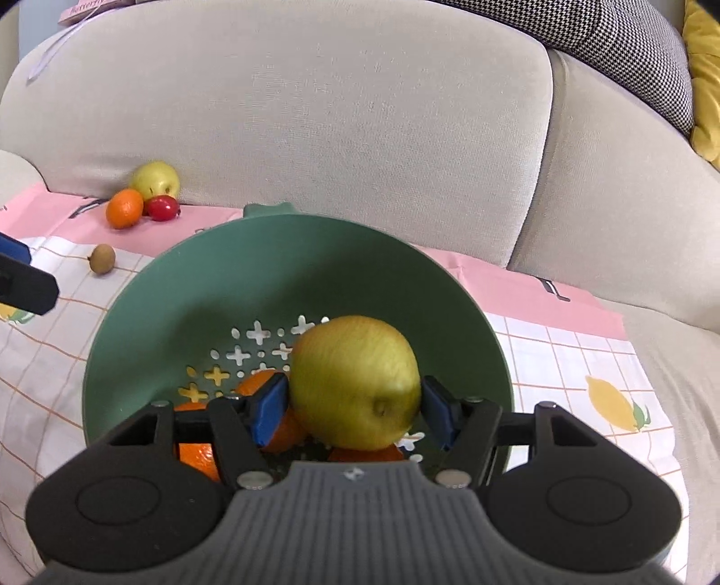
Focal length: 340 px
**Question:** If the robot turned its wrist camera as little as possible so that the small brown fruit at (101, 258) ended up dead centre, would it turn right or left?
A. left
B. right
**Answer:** A

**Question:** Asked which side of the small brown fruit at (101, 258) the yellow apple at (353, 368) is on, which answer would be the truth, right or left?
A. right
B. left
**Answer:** A

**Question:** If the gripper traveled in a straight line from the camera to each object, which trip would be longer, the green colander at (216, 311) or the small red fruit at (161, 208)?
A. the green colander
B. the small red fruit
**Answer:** B

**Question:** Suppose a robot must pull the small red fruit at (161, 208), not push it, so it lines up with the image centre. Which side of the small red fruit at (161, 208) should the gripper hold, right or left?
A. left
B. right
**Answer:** B

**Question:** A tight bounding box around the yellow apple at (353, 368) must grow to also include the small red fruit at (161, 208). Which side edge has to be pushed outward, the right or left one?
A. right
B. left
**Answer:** B

